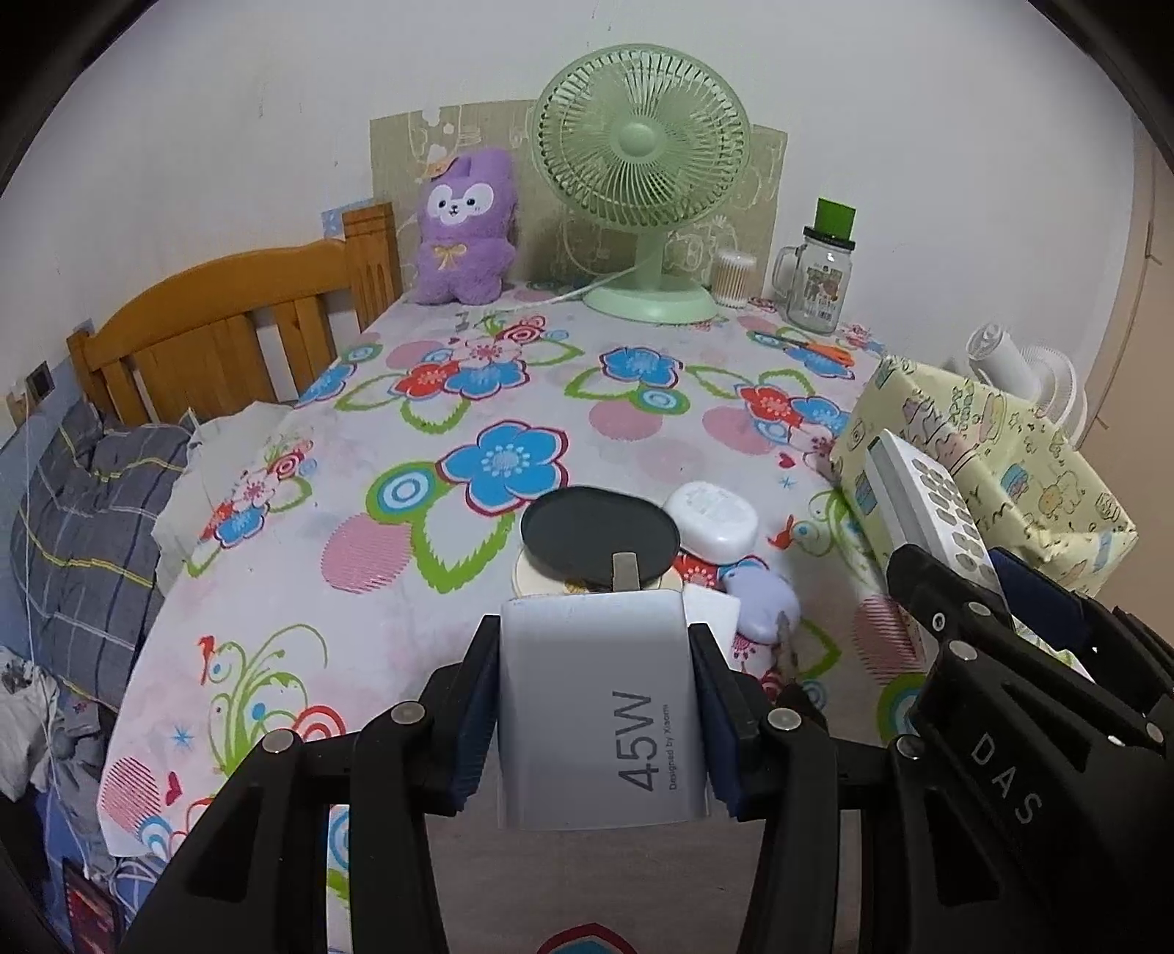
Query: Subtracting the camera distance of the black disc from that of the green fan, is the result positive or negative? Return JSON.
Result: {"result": "positive"}
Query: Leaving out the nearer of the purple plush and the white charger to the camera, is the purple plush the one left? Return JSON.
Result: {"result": "yes"}
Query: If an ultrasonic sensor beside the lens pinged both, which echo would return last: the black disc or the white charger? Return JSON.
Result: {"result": "the black disc"}
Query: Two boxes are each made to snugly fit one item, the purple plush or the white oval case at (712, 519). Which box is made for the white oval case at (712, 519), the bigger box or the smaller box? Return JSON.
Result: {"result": "the smaller box"}
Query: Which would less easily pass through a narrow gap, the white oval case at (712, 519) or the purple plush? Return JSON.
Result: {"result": "the purple plush"}
